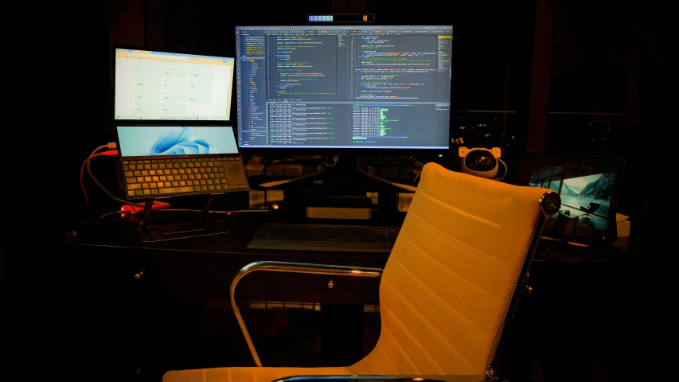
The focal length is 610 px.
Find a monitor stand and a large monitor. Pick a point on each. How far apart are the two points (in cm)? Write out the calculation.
Monitor stand: pixel (337, 177), depth ≈ 183.5 cm
Large monitor: pixel (344, 88), depth ≈ 172.2 cm
Gap across the image ≈ 24.6 cm
Depth gap = 183.5 − 172.2 = 11.3 cm
Total distance = √(gap across the image² + depth gap²) = √(24.6² + 11.3²) = 27.1 cm
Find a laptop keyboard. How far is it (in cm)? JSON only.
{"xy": [182, 176], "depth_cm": 161.5}
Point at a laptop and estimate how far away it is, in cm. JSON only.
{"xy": [178, 161], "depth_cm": 163.1}
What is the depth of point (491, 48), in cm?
247.4
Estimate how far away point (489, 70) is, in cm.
245.1
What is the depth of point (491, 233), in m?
1.059
